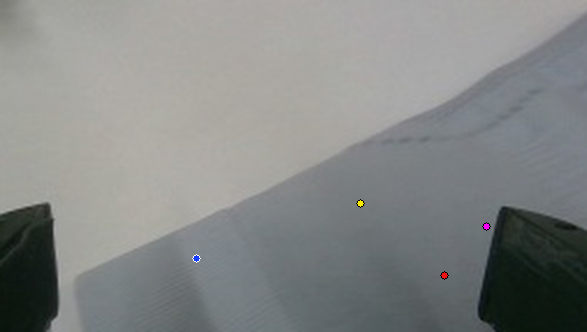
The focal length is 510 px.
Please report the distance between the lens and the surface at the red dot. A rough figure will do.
7 inches
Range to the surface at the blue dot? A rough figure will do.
7 inches
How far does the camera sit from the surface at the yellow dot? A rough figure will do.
7 inches
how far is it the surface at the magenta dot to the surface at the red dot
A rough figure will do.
1 inch
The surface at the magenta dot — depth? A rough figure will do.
7 inches
